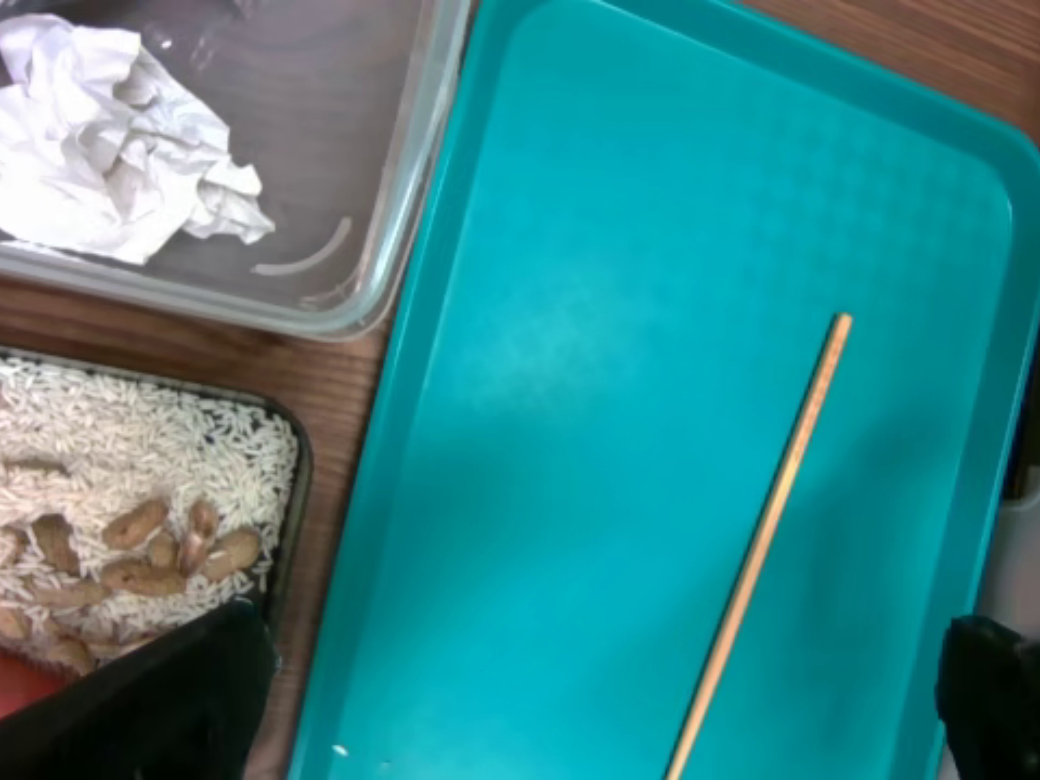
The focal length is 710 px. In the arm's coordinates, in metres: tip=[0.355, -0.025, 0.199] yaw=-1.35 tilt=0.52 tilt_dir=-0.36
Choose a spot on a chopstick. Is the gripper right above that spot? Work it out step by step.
Chopstick: at (837, 334)
Going straight down, the gripper lands at: (456, 458)
Offset right in the image ~ 0.177 m
Offset up in the image ~ 0.055 m
Image right, in the arm's axes = (cos(yaw), sin(yaw)) = (cos(-1.35), sin(-1.35)) = (0.219, -0.976)
Image up, in the arm's axes = (-sin(yaw), cos(yaw)) = (0.976, 0.219)
Move = offset right * image right + offset up * image up = 0.177 * (0.219, -0.976) + 0.055 * (0.976, 0.219) = (0.092, -0.161) m
Target = tip + move = (0.355, -0.025) + (0.092, -0.161) = (0.447, -0.186) m
Distance to move = sqrt(0.092**2 + (-0.161)**2) = 0.185 m
Lined up (within 0.02 m)? 0.185 >= 0.02, so no
